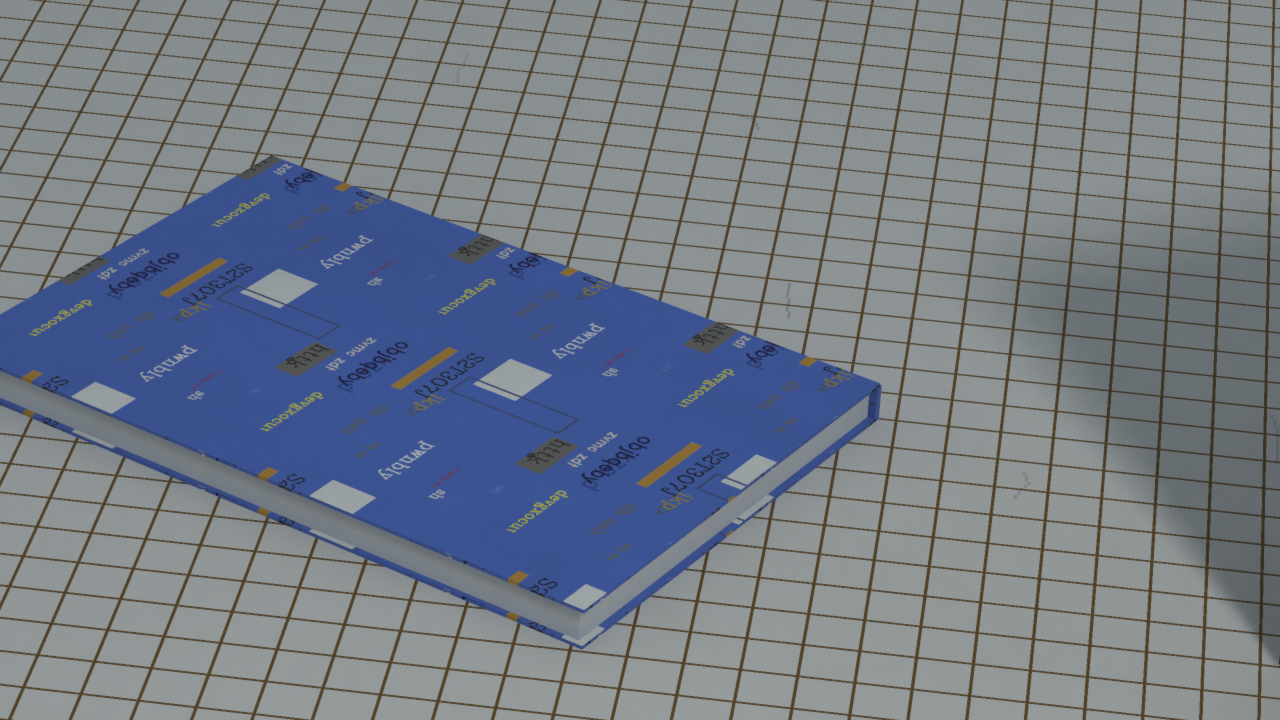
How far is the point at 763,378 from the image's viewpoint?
1.160 metres

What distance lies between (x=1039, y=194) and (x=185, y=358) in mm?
261

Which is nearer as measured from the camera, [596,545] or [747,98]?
[596,545]

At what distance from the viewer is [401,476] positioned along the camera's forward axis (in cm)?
111.1

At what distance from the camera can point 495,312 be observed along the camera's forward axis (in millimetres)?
1182

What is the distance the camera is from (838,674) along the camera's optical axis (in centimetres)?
106.6

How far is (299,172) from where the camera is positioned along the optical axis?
1243mm

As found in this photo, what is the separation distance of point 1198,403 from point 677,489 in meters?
0.153

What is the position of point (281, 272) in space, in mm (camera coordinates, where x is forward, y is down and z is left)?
(1195, -23, 93)

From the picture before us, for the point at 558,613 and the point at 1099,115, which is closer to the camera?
the point at 558,613

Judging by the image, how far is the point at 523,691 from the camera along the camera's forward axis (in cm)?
105.4

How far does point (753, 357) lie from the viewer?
3.834 ft

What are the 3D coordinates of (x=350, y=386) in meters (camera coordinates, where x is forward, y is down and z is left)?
(1.146, 0.007, 0.072)

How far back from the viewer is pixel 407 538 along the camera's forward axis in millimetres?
1088

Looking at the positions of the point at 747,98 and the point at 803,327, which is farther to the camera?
the point at 747,98

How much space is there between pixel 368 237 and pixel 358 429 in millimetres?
98

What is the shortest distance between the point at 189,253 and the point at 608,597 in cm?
18.6

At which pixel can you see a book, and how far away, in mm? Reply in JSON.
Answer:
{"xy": [426, 395], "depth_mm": 1144}
